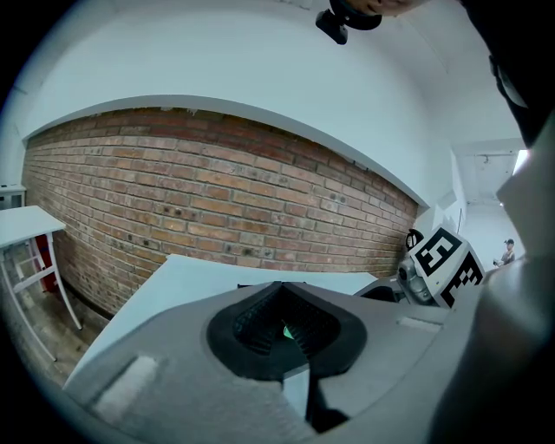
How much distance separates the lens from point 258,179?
0.553m

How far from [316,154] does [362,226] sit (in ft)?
1.714

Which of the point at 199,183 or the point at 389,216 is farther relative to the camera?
the point at 389,216

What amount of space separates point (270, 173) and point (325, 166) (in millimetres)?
293

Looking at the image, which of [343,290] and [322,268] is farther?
[322,268]

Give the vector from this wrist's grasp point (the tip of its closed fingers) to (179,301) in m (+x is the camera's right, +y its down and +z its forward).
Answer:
(-0.295, 0.183, 0.176)

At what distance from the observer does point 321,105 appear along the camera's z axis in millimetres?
435

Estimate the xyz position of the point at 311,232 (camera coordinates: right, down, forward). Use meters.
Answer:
(0.168, 0.069, 0.653)

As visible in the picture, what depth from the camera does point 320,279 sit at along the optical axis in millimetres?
624

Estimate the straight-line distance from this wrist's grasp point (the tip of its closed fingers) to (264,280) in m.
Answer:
0.468

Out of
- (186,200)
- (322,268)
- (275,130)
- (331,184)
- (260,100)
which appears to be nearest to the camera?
(260,100)

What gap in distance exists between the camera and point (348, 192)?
68.0 centimetres

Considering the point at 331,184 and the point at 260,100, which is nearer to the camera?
the point at 260,100

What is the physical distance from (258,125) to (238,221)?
17.55 inches

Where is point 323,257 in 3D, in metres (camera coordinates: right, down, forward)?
(0.246, 0.211, 0.693)

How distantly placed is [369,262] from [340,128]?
34.52 inches

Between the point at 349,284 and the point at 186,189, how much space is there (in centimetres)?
92.2

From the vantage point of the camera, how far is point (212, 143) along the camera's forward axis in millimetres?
480

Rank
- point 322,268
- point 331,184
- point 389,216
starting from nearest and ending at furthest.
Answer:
point 331,184
point 322,268
point 389,216

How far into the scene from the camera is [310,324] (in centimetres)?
6.4

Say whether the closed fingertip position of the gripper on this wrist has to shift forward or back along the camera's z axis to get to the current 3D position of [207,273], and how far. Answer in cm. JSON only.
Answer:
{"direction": "forward", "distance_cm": 34.9}

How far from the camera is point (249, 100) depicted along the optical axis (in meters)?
0.370

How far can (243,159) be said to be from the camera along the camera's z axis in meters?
0.524

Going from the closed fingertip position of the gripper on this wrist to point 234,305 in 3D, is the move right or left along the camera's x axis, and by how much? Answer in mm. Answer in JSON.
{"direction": "left", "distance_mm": 32}

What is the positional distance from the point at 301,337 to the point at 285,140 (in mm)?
661

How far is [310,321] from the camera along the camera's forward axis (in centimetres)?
6.5

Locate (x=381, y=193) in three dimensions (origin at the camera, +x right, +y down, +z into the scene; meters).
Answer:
(0.711, -0.177, 0.757)
